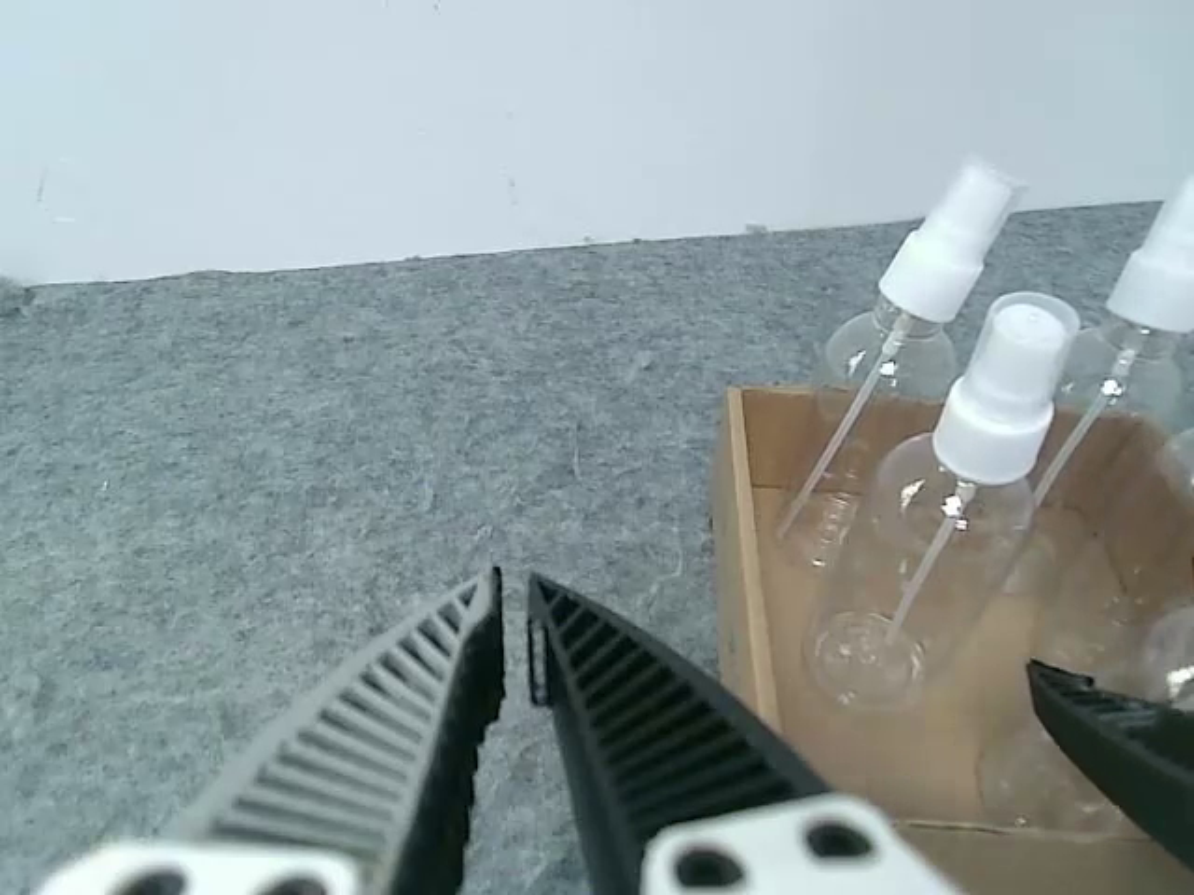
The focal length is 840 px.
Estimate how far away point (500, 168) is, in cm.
52.2
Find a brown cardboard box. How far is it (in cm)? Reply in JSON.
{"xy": [909, 763], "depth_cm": 30.1}
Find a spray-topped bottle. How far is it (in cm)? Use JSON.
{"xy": [939, 275], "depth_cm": 27.3}
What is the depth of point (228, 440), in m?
0.407
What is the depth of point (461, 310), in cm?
48.5
